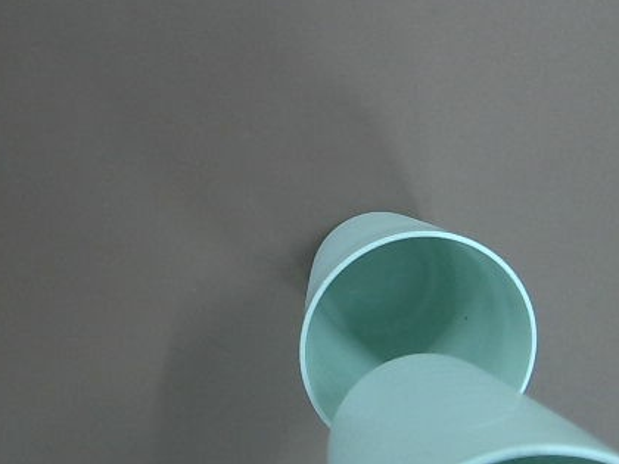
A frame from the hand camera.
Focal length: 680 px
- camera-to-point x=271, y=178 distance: 286 mm
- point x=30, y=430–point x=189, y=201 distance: 127 mm
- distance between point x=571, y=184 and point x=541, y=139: 24 mm
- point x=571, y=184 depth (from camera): 295 mm
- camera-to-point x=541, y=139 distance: 290 mm
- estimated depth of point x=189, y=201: 286 mm
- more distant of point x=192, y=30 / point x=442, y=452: point x=192, y=30
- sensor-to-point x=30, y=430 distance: 305 mm
